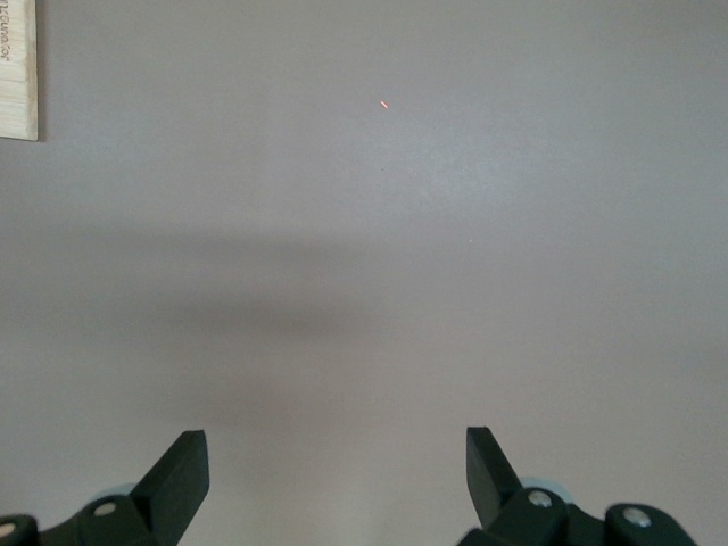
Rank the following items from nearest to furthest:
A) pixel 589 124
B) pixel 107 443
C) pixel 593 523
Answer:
pixel 593 523 < pixel 589 124 < pixel 107 443

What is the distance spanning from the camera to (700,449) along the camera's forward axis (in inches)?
23.28

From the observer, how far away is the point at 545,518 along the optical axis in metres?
0.097

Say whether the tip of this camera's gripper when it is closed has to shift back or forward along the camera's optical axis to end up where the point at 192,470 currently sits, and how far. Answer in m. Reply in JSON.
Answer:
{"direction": "back", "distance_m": 0.026}

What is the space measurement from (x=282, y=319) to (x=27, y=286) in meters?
0.332

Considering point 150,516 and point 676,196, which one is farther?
point 676,196

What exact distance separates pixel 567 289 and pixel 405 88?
0.319 m

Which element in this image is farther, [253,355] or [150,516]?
[253,355]

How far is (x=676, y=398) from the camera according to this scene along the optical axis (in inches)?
22.80

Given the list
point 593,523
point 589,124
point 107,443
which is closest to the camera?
point 593,523

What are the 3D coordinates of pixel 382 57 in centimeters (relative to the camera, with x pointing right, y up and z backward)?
(1.9, 25.3, -51.0)

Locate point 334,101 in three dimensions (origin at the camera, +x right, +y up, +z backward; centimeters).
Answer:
(-3.8, 20.5, -52.0)

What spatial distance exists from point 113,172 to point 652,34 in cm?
65.9

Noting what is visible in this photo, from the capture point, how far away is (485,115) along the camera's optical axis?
20.47 inches

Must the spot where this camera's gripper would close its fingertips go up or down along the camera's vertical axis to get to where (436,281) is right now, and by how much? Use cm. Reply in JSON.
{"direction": "up", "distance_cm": 5.1}

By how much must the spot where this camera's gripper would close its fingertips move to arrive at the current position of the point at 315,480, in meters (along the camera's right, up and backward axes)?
(-0.060, -0.225, -0.442)

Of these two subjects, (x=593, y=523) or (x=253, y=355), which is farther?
(x=253, y=355)

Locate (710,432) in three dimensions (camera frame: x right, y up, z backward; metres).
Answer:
(0.462, -0.213, -0.587)

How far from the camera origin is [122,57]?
513mm

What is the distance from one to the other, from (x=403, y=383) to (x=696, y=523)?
1.513 feet

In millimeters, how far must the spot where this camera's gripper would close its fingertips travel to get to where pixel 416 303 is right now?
404

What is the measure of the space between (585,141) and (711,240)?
0.672ft

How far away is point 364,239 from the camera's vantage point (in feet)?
1.796

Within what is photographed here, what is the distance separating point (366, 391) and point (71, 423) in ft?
1.333

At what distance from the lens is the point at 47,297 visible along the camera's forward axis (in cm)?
56.4

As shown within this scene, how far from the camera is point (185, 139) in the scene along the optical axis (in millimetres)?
529

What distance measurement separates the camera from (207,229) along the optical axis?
547 millimetres
